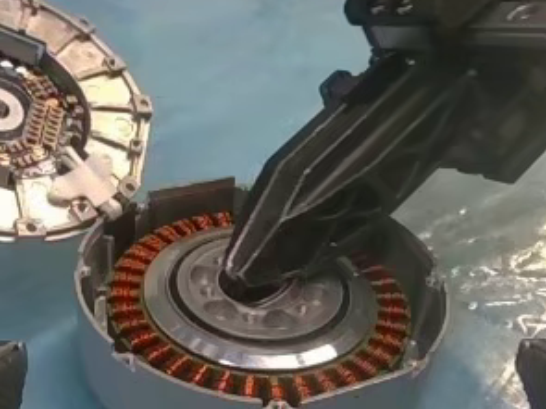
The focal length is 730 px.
I'd like the distance from the camera to the surface at <230, 12>. Report lengths in cm. A rough figure will do. Don't use digits. forty-five centimetres
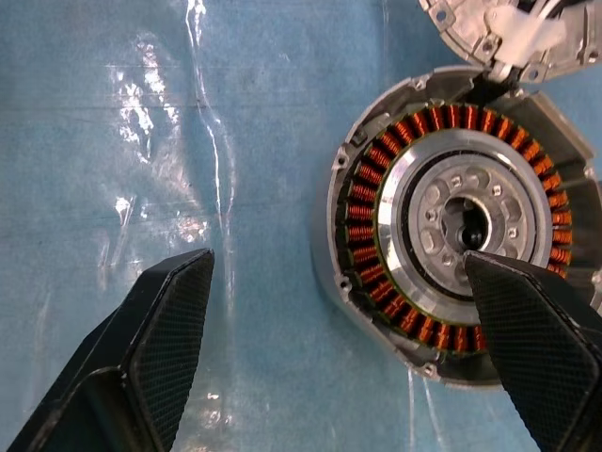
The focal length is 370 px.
I'd like the distance from the camera to the surface at <405, 289>. Report lengths in cm. A rough figure will do. Don't use digits. eleven centimetres
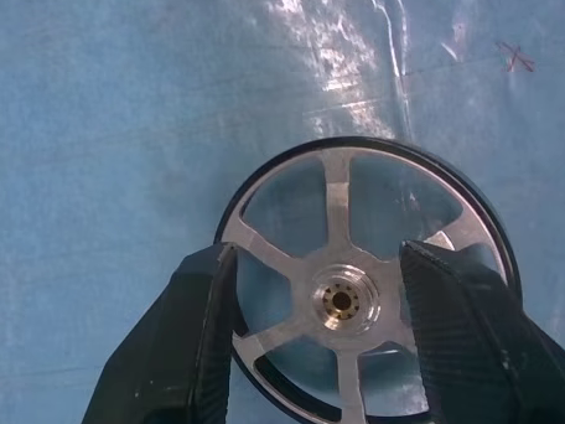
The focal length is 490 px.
I'd like the distance from the camera to the surface at <374, 24>. Report lengths in cm. A rough figure will do. Don't use digits. fifteen centimetres
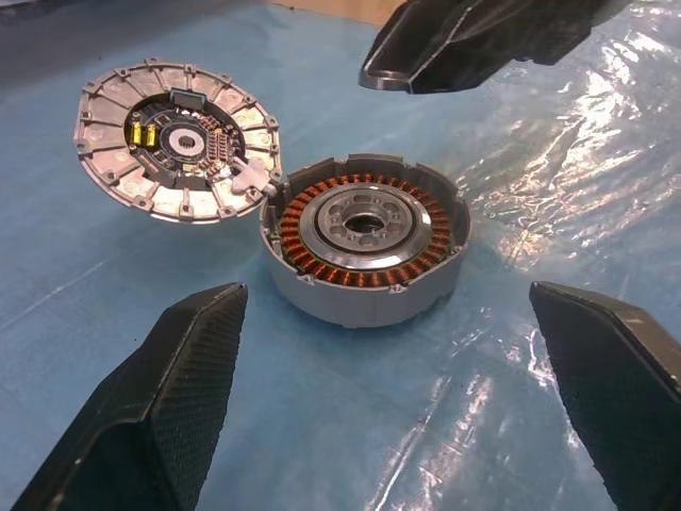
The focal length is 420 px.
I'd like the distance from the camera to the surface at <135, 95>. Report lengths in cm. A rough figure will do. Don't use digits. nineteen centimetres
